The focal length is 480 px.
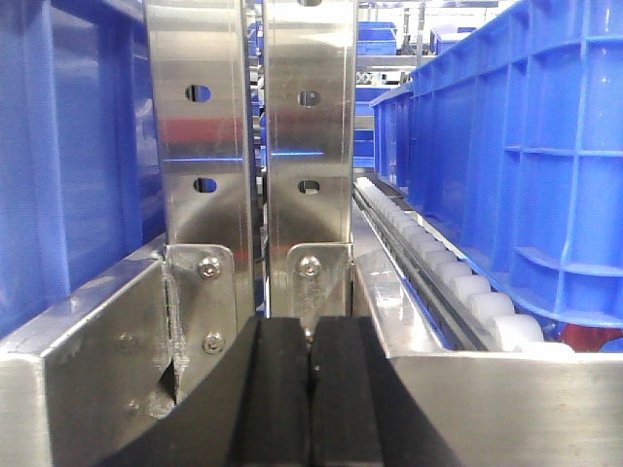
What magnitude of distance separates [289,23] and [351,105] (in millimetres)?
51

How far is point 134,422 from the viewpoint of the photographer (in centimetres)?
24.6

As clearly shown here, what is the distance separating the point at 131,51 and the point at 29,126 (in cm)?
9.2

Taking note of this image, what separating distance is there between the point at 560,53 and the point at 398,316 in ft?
0.463

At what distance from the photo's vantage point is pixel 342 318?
0.111m

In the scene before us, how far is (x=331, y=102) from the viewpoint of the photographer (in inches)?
9.84

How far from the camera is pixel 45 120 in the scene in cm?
21.5

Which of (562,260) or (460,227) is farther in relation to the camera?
(460,227)

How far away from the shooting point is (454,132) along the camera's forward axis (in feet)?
1.345

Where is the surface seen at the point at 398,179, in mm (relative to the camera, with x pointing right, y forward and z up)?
(141, 689, 47)

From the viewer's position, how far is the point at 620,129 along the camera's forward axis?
206mm

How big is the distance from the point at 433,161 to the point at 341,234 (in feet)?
0.799

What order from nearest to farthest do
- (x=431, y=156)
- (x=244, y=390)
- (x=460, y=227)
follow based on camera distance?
(x=244, y=390), (x=460, y=227), (x=431, y=156)

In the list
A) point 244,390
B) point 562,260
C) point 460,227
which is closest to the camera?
point 244,390

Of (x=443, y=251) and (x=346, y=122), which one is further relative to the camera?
(x=443, y=251)

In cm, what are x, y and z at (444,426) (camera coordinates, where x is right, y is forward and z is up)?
(5.4, 18.0, -8.0)

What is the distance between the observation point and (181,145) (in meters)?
0.257

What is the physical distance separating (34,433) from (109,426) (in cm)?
5.0

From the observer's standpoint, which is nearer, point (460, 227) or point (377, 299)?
point (377, 299)

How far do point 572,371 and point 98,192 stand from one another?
0.239 metres

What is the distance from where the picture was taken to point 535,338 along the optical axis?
0.768 ft

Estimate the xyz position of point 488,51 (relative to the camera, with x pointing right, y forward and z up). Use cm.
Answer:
(11.8, 30.4, 10.2)

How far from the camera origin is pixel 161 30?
23.7cm
